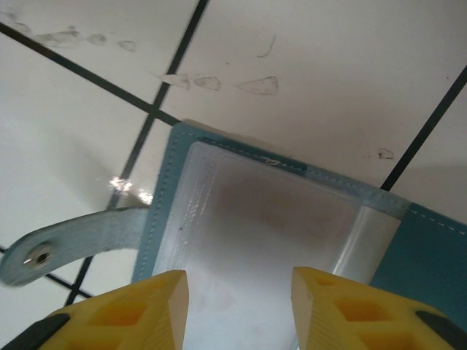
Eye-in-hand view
Q1. which way to nudge the arm for the stitched teal card holder near (430, 255), left or right
A1. right

Q2. Estimate the distance from the camera to the stitched teal card holder near (430, 255). In centimetres, please.
A2. 11.0

